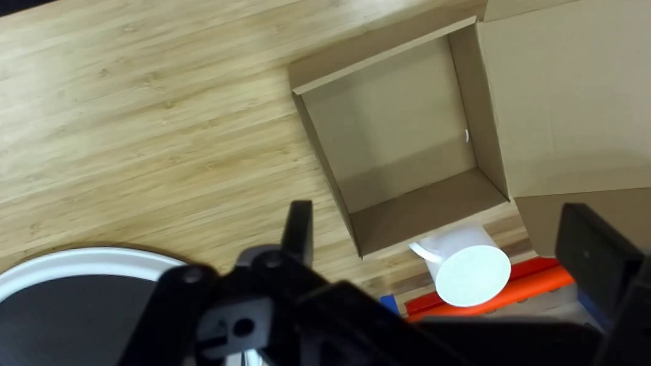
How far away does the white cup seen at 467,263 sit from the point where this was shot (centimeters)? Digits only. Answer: 41.8
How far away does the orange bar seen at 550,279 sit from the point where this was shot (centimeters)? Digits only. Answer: 47.1
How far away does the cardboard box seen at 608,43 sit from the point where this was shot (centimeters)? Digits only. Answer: 32.1
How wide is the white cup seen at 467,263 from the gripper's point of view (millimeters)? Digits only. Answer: 66
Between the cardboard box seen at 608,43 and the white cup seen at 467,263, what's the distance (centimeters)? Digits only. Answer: 21.6
